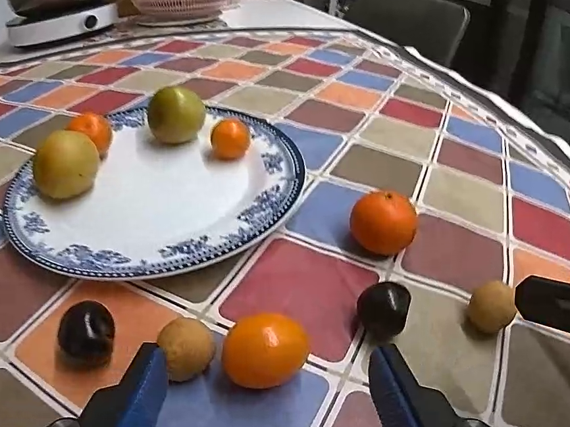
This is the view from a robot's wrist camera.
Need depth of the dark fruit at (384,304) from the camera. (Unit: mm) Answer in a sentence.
The camera sees the dark fruit at (384,304) at a depth of 181 mm.

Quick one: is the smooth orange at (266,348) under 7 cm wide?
Yep

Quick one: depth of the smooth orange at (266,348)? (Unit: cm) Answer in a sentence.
The estimated depth of the smooth orange at (266,348) from the camera is 15.6 cm.

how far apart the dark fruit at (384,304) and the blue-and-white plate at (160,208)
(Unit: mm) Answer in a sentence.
The vector from the dark fruit at (384,304) to the blue-and-white plate at (160,208) has a length of 154 mm.

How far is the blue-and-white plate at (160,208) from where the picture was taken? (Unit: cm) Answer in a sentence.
From the lens, the blue-and-white plate at (160,208) is about 25.6 cm away.

